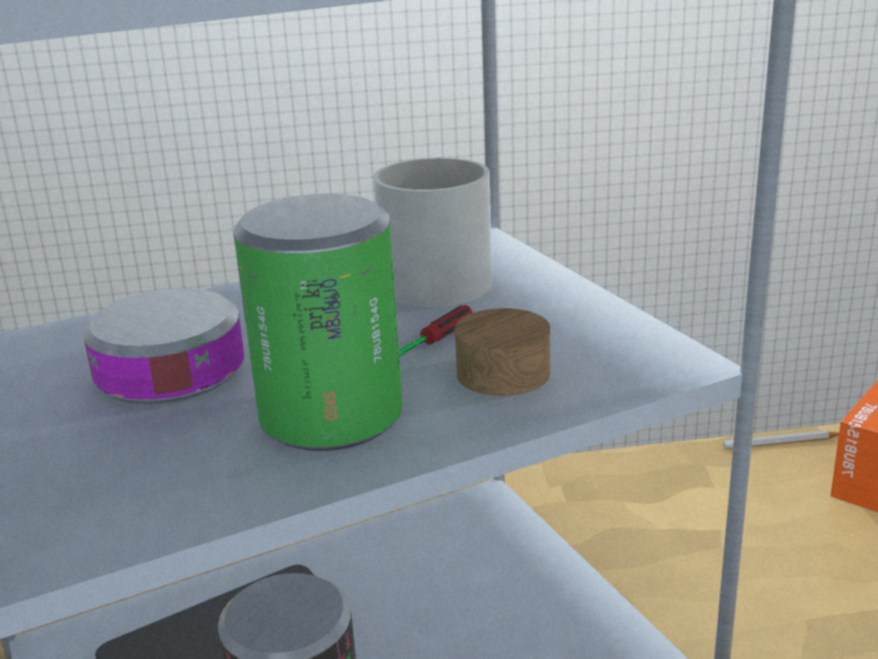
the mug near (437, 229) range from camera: 63 centimeters.
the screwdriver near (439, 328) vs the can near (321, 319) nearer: The can.
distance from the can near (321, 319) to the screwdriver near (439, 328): 14 centimeters.
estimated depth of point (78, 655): 71 centimeters.
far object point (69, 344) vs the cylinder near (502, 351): Point (69, 344).
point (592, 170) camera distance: 110 centimeters.
